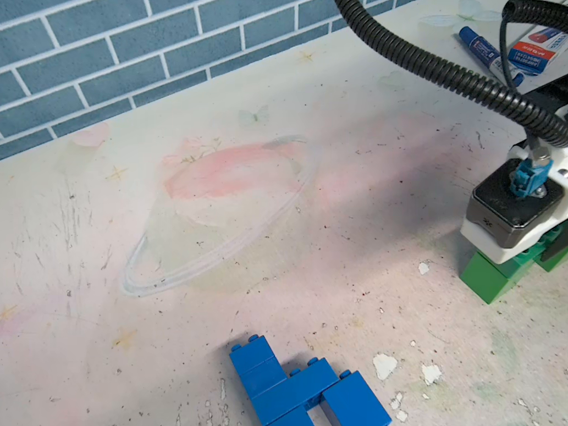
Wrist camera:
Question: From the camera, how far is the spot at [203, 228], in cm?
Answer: 39.2 centimetres.

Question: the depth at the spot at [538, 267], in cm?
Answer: 35.1 centimetres.

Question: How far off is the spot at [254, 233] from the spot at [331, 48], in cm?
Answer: 33.2 centimetres.

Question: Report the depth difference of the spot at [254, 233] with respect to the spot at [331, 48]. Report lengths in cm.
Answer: -19.9 centimetres.

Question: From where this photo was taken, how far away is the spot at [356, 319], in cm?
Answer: 32.4 centimetres.

